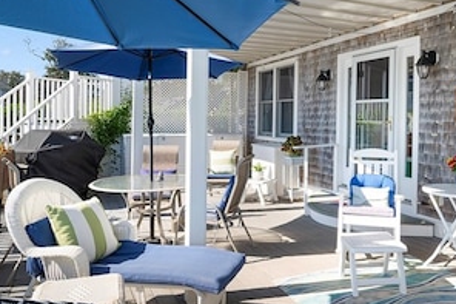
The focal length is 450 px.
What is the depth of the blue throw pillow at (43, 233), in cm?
285.5
